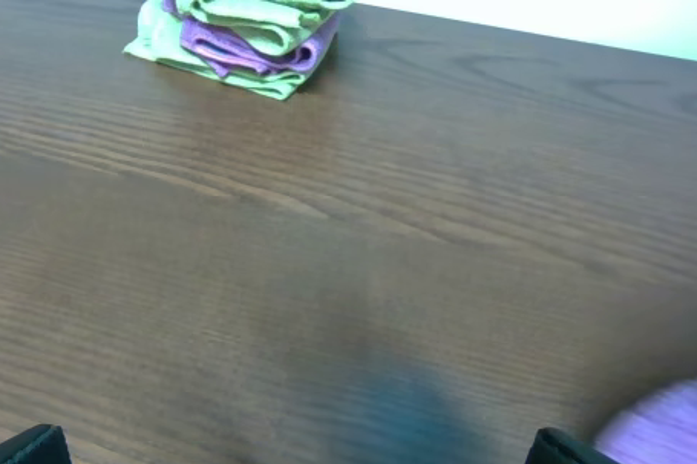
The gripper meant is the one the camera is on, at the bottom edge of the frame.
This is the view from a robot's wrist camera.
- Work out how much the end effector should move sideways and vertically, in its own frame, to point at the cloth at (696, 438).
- Move the gripper 19.3 cm right and 10.1 cm down.
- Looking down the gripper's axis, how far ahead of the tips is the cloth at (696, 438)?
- Around 10.7 cm forward.
